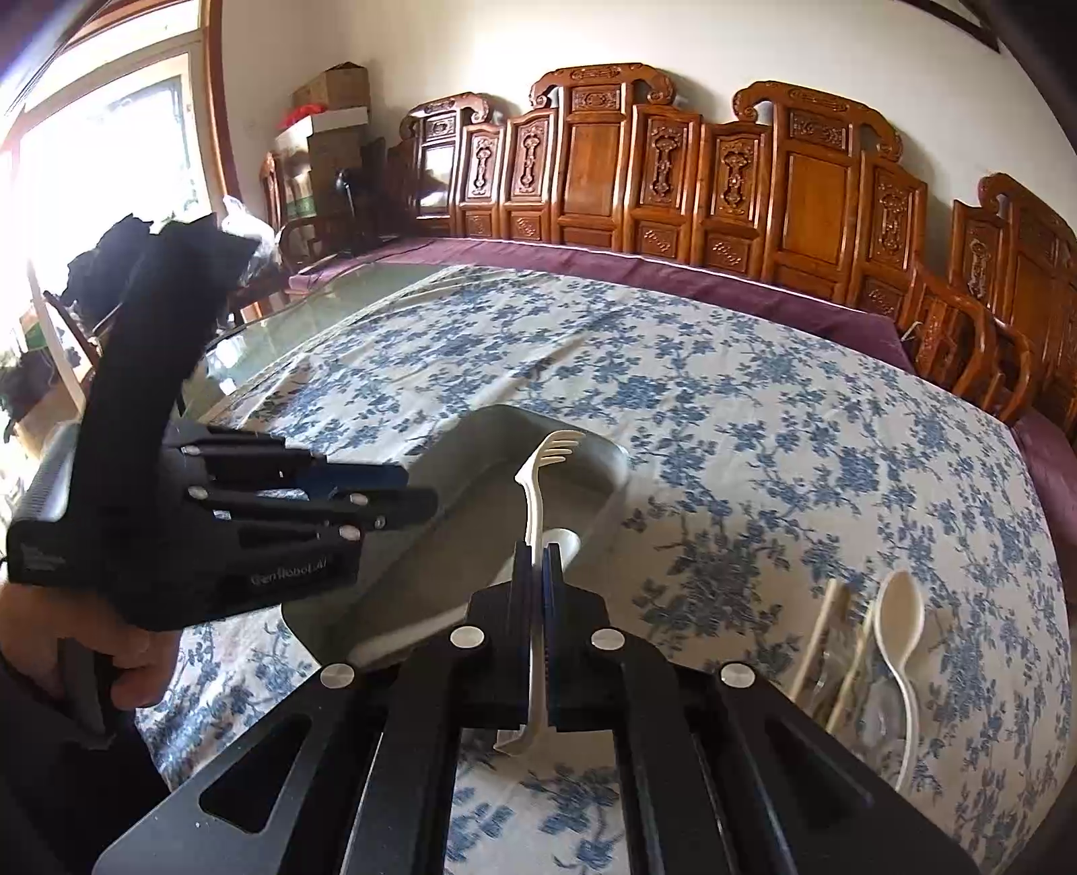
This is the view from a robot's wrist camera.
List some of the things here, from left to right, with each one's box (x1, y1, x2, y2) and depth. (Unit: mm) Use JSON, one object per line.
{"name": "cardboard box", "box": [274, 108, 368, 219], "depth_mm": 1260}
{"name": "gray rectangular tray", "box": [283, 405, 629, 664], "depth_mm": 255}
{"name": "carved wooden chair", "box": [383, 92, 490, 236], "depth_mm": 1445}
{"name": "carved wooden chair", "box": [510, 63, 701, 258], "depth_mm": 1037}
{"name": "wooden chopstick", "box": [786, 578, 843, 704], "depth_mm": 218}
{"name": "wooden chopstick", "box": [825, 599, 877, 734], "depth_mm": 189}

